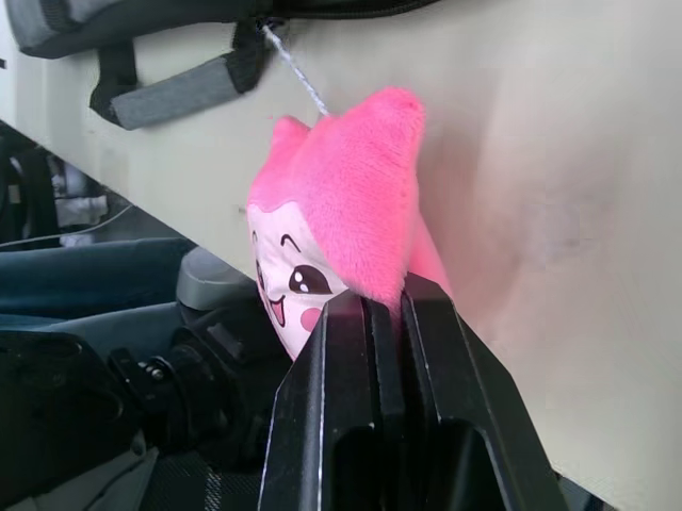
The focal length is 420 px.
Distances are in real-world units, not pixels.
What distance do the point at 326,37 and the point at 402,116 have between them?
0.367ft

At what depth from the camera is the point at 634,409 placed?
12.6 centimetres

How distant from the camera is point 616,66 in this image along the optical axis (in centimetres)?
11.5

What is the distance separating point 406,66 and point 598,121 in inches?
2.73

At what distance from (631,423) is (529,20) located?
0.128 m

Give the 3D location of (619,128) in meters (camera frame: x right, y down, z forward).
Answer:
(0.079, -0.036, 0.118)

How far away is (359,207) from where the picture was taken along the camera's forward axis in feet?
0.268

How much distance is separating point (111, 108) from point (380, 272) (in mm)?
257

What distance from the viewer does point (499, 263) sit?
0.479 ft

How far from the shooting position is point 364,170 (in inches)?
3.33

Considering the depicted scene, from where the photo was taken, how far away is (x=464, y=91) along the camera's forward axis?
144 millimetres

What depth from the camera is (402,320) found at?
7.3 cm

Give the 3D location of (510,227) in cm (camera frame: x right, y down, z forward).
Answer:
(5.8, -0.9, 14.2)

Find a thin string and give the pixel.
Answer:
(297,70)

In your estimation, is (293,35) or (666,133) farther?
(293,35)

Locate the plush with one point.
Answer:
(341, 214)

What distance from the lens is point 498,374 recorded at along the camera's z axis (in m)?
0.064

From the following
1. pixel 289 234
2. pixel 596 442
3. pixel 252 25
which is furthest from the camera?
pixel 252 25

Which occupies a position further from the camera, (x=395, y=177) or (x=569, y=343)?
(x=569, y=343)
